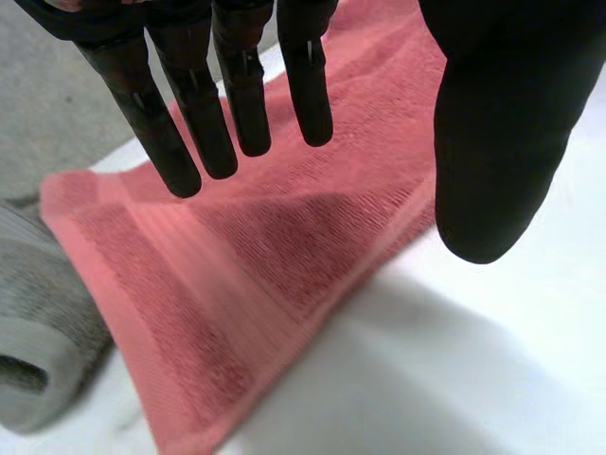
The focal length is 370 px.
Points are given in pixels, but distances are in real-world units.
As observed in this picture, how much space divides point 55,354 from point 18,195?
0.534 m

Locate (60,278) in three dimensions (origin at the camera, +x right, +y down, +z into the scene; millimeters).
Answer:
(-138, 27, 208)

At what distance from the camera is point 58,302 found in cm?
19.4

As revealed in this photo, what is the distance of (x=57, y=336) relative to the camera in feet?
0.606

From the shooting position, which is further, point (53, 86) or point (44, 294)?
point (53, 86)

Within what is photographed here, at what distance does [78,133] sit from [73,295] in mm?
511

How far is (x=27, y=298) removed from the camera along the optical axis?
187 millimetres

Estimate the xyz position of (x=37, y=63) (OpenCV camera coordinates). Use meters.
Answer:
(-0.400, -0.250, 0.552)

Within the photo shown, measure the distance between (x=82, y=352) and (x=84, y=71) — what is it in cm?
55.7

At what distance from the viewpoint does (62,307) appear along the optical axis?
19.3cm

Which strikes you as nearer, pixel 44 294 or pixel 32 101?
pixel 44 294

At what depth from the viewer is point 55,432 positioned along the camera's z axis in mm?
184

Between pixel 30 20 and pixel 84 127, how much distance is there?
6.17 inches

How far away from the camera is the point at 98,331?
0.667 feet

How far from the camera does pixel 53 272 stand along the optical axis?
20.9 centimetres

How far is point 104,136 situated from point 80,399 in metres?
0.549

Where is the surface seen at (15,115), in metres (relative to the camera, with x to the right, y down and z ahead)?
(-0.434, -0.174, 0.555)

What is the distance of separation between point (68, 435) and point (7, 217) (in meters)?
0.149

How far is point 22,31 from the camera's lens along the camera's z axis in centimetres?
53.2

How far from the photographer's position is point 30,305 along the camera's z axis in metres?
0.185

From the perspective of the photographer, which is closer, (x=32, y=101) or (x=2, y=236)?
(x=2, y=236)
